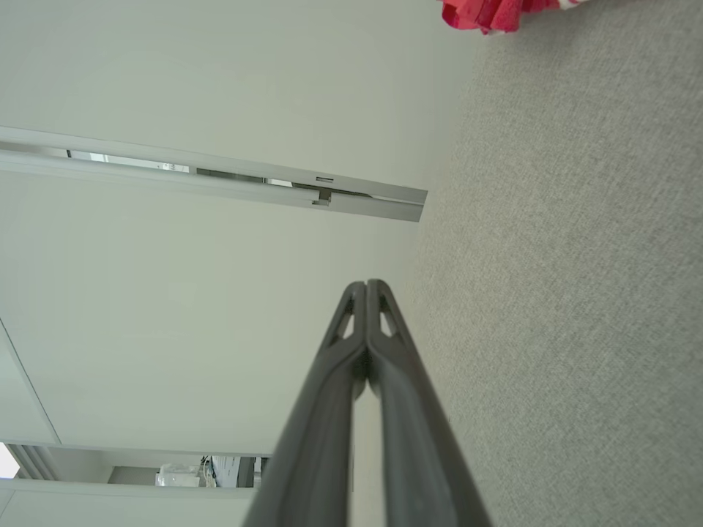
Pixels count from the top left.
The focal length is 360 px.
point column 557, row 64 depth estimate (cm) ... 21.6
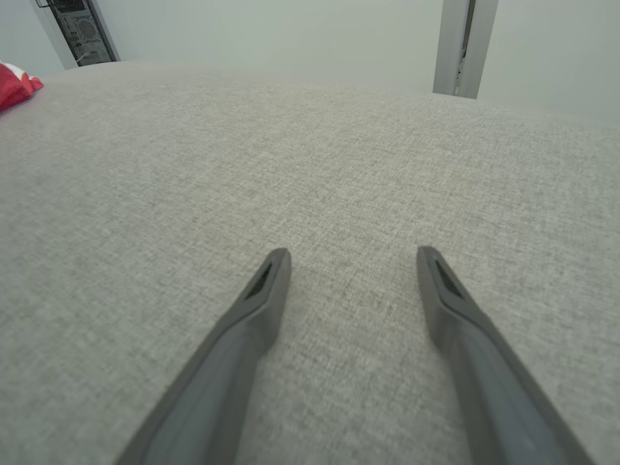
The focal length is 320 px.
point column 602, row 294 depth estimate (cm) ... 8.9
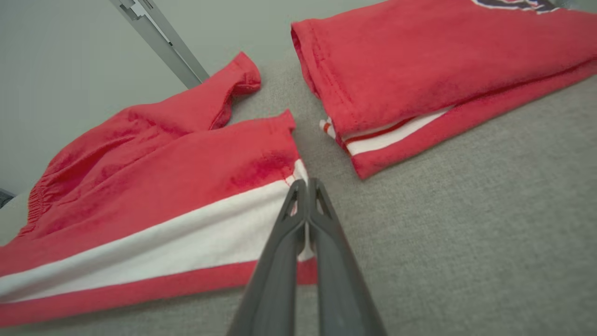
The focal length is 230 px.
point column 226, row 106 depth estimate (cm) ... 24.2
